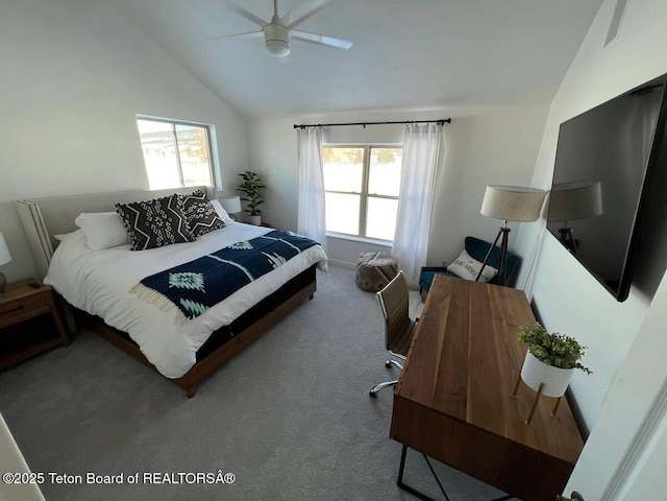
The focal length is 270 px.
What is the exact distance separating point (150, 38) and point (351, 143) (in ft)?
8.15

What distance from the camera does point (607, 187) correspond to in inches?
39.7

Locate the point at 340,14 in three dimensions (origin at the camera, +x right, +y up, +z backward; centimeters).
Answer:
(5, 183, -212)

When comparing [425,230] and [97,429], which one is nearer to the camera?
[97,429]

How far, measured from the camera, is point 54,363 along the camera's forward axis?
2.14 m

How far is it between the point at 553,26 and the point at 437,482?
2976mm

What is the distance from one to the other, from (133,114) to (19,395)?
8.76 ft

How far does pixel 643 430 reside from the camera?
0.46 metres

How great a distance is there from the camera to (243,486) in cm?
141

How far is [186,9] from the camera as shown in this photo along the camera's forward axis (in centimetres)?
248

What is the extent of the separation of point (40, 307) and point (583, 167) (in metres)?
3.63

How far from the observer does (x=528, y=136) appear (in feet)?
8.97

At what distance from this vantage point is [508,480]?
100 cm

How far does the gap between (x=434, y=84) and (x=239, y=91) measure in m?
2.41

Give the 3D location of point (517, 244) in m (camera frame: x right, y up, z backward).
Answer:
(1.95, 0.06, -2.92)

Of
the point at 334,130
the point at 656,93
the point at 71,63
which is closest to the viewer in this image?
the point at 656,93

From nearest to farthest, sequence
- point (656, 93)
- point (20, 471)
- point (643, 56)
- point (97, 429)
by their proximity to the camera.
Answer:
1. point (20, 471)
2. point (656, 93)
3. point (643, 56)
4. point (97, 429)

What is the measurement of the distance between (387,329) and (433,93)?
2.47 m

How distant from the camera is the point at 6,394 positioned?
73.6 inches

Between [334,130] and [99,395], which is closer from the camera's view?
[99,395]

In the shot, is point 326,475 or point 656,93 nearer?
point 656,93

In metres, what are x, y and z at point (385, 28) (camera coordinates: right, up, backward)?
(0.41, 1.77, -2.20)

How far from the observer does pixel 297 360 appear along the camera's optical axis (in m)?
2.26
